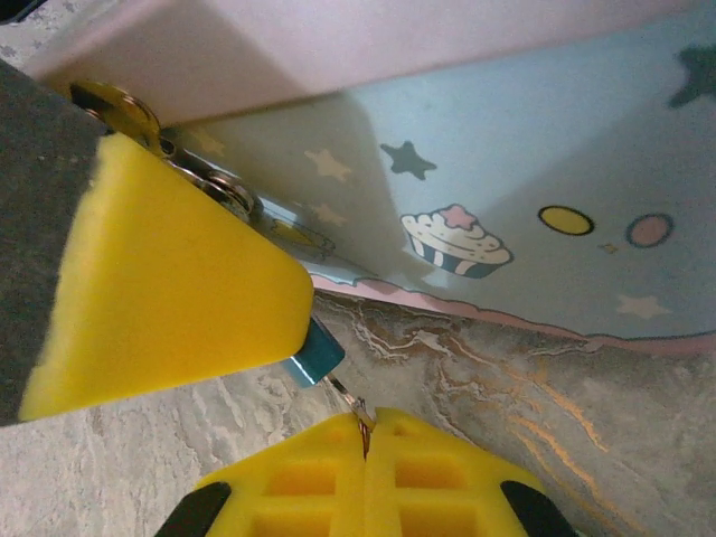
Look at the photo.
Q: I'm trying to tell which is farther from the camera, the bench at (526, 392) or the spot at pixel (293, 273). Use a full sentence.
A: Of the bench at (526, 392) and the spot at pixel (293, 273), the more distant from the viewpoint is the bench at (526, 392).
Q: I'm trying to tell which is farther from the camera, the padlock at (314, 356) or the spot at pixel (258, 439). Use a full sentence.
A: Of the padlock at (314, 356) and the spot at pixel (258, 439), the more distant from the viewpoint is the spot at pixel (258, 439).
Q: I'm trying to tell which is farther from the camera, the key at (364, 421) or the spot at pixel (423, 396). Use a full sentence.
A: Of the key at (364, 421) and the spot at pixel (423, 396), the more distant from the viewpoint is the spot at pixel (423, 396).
Q: I'm trying to tell which is farther from the camera, the spot at pixel (40, 483) or the spot at pixel (669, 387). Use a full sentence.
A: Of the spot at pixel (40, 483) and the spot at pixel (669, 387), the more distant from the viewpoint is the spot at pixel (40, 483).
Q: Estimate how far from the lens the spot at pixel (245, 279) is. (in cm) Tell me briefly.
A: The depth of the spot at pixel (245, 279) is 6.4 centimetres.
